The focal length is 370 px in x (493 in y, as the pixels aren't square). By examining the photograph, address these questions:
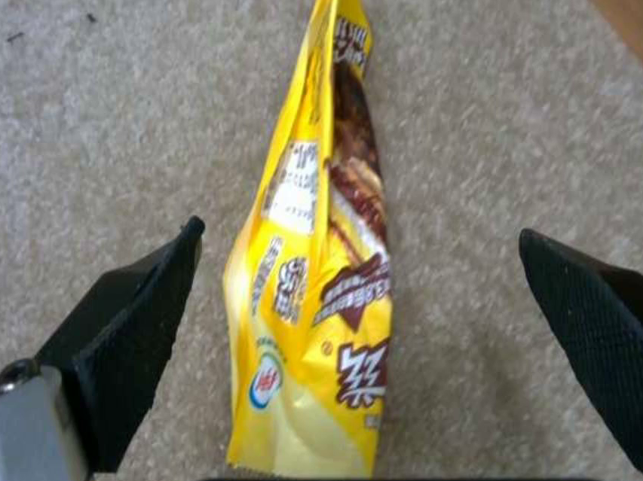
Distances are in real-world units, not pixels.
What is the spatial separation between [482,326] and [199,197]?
0.14m

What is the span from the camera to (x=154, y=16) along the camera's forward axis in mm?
207

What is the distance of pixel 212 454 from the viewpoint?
6.01 inches

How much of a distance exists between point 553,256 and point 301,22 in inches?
6.66

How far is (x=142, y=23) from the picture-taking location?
0.20 m

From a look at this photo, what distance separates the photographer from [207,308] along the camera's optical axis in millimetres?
168

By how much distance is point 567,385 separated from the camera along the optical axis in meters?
0.16

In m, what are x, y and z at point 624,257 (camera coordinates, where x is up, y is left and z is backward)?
(-0.007, -0.161, -0.187)

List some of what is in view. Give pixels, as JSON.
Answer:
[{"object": "yellow snack wrapper", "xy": [323, 275]}]

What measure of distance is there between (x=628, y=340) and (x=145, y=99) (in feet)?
0.68

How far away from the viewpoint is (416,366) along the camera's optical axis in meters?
0.16

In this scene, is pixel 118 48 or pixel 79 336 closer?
pixel 79 336

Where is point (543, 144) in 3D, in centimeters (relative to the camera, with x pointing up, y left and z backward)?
(4.0, -12.4, -19.9)

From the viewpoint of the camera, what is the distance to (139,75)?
0.20m

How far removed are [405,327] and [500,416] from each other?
2.00 inches

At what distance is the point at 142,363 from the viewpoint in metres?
0.09

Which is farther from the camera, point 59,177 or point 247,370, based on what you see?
point 59,177
